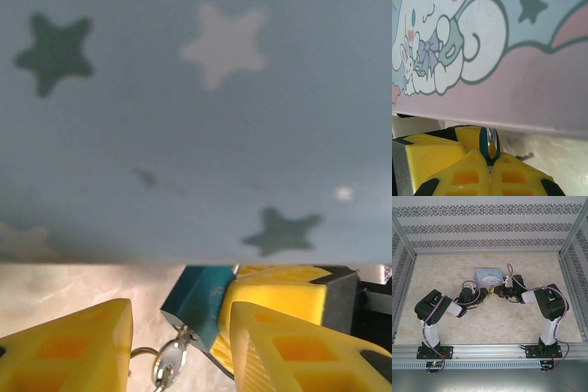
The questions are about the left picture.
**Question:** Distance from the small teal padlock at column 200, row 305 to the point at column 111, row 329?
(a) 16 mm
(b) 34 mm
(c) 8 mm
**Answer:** (b) 34 mm

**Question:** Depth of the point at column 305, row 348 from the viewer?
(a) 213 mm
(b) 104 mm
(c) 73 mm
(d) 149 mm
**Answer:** (c) 73 mm

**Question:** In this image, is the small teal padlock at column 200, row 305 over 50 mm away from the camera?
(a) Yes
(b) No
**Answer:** (a) Yes

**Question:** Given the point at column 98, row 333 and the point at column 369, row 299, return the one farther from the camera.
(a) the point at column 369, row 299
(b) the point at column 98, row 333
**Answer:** (a) the point at column 369, row 299

